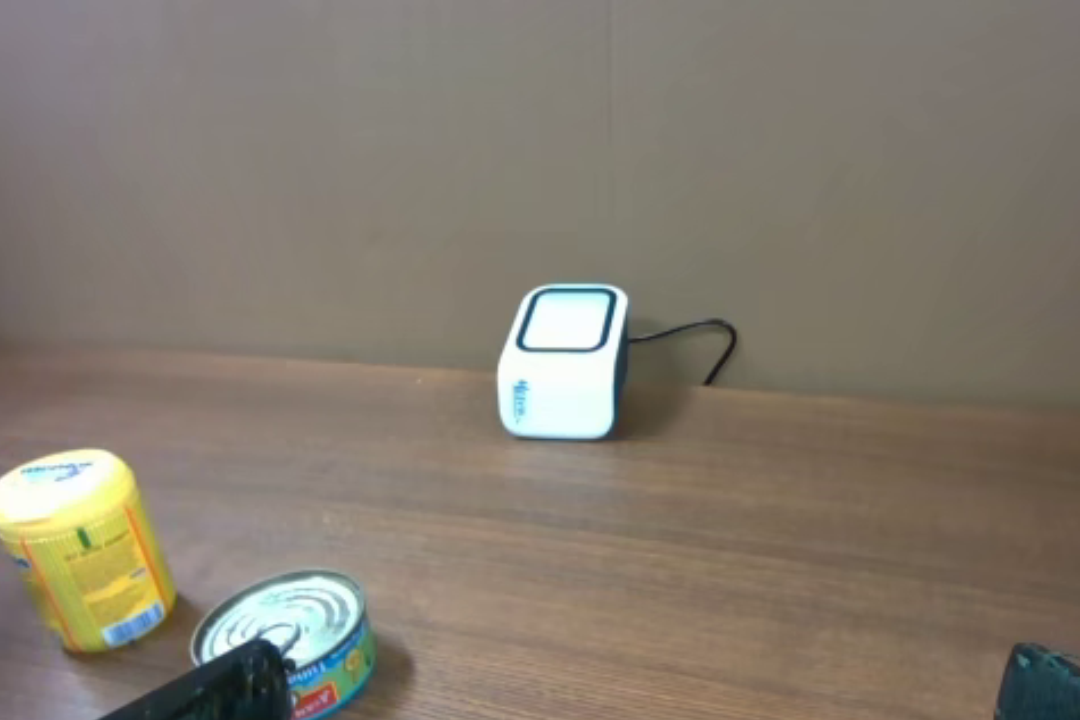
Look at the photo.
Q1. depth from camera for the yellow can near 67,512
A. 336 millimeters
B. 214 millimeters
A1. A

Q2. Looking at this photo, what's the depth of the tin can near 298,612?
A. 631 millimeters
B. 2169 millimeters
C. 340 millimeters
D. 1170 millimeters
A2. C

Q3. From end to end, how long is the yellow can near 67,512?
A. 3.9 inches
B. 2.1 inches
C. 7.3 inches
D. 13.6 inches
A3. A

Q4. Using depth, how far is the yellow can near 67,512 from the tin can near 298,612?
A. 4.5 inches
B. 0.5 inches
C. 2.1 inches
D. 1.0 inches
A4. A

